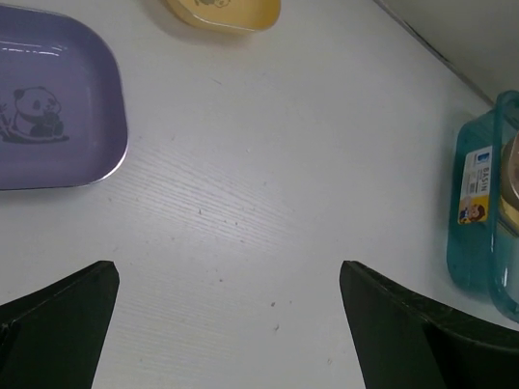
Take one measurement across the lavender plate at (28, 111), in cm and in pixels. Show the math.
Actual size ≈ 14.0 cm
Opposite edges: (28, 10), (28, 187)
Size in pixels = 187 - 10 = 177 px
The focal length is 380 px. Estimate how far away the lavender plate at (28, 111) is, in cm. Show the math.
Distance from the camera = focal length * actual size / size in pixels = 380 * 14.0 / 177 = 30.1 cm
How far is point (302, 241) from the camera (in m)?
0.44
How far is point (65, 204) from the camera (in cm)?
31.5
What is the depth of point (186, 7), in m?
0.37
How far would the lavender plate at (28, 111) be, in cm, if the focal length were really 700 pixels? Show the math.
Distance from the camera = focal length * actual size / size in pixels = 700 * 14.0 / 177 = 55.4 cm
